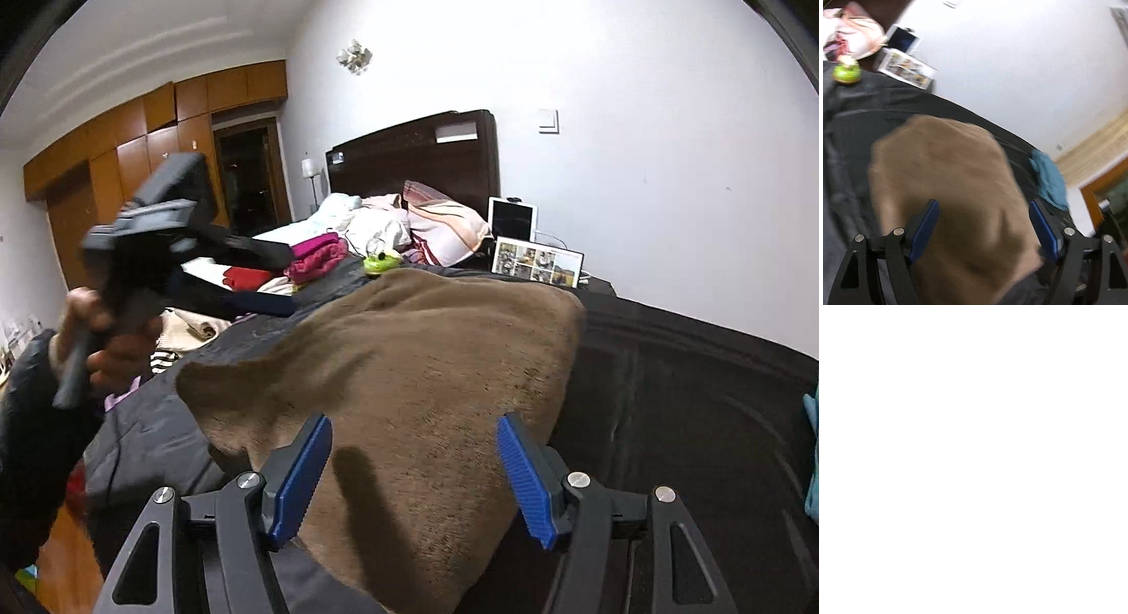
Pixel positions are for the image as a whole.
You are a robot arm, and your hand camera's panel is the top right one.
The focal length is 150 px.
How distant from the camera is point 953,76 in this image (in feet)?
3.112

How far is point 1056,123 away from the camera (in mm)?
1188

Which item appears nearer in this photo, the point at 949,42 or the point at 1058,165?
the point at 949,42

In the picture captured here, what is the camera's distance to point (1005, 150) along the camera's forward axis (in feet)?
1.731

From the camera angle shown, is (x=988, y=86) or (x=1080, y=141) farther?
(x=1080, y=141)

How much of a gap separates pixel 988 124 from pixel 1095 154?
47.75 inches

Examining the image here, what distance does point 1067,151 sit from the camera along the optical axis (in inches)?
54.22

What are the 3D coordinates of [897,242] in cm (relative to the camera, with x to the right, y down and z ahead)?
(-4.4, 4.8, 6.3)

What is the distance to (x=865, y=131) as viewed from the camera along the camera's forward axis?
206mm

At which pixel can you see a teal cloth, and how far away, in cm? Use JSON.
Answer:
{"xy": [1049, 180], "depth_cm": 55.9}

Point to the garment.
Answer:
(943, 190)

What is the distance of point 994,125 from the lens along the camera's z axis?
592mm

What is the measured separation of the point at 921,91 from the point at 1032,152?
23.41 inches

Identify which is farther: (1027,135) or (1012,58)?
(1027,135)

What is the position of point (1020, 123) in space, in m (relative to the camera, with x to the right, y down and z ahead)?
(0.380, -0.250, 1.216)

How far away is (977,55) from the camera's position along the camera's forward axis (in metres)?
0.843

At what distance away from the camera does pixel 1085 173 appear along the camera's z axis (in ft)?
3.721

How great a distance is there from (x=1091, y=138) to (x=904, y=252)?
65.85 inches

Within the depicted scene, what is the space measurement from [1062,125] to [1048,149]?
0.310 m
